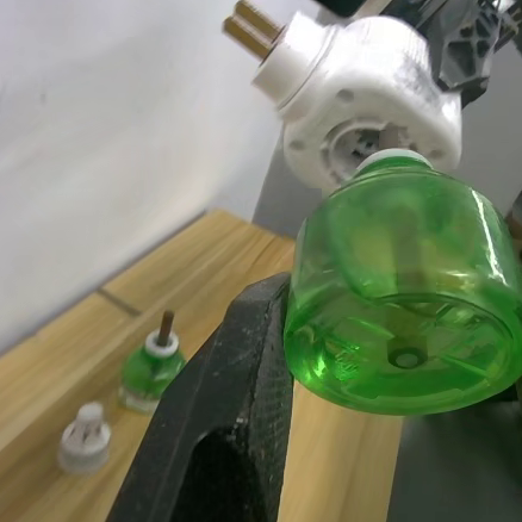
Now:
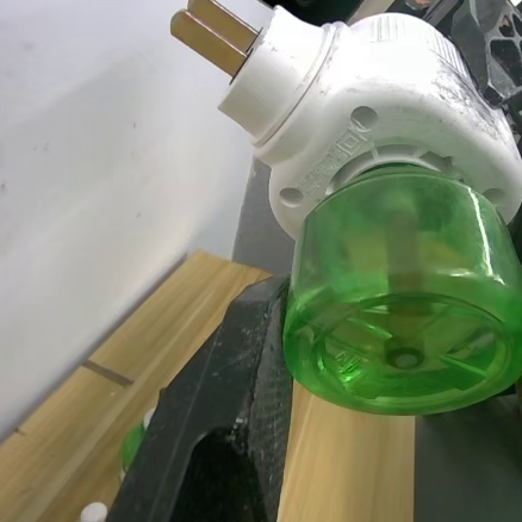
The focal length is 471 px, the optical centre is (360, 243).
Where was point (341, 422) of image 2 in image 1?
hidden
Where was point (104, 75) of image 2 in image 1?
[154, 18]
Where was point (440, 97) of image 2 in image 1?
moved
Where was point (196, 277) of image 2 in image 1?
[213, 230]
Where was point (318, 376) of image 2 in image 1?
on the gripper
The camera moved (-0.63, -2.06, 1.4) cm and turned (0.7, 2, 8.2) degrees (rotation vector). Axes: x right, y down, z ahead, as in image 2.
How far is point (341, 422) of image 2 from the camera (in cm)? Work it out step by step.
Same point in image 1: hidden, so can't triangulate
Estimated depth ≈ 40.1 cm
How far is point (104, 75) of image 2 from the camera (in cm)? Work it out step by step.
Same point in image 1: (154, 18)
Lens distortion: small
Corrected for the turn = (154, 18) rotated by (-0.7, -2, -8.2) degrees = (105, 54)
Shift in y = 54 - 75 = -21 px
Pixels from centre = 54 - 243 = -189 px
Depth = (focal length × move down - pixels from centre × move ahead) / shift = (471 × (-2.06) - (-189) × 1.4) / (-21) = (-970.26 - (-264.6)) / (-21) = -705.66 / (-21) = 33.6 cm
